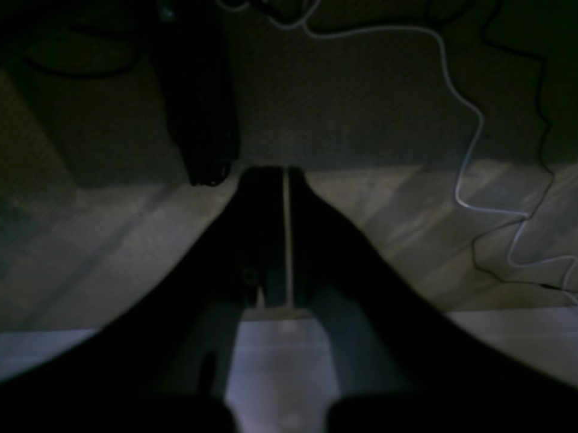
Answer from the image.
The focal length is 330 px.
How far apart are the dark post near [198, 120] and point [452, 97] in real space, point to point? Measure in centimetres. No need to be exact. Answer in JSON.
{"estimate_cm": 47}
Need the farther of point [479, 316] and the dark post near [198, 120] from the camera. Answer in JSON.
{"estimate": "point [479, 316]"}
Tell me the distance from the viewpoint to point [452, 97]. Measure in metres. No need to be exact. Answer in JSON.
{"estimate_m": 0.62}
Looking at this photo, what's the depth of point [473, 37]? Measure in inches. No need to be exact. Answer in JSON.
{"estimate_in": 22}
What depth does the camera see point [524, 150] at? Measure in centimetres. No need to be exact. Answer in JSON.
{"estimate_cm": 72}
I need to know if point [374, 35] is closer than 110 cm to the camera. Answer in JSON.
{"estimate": true}
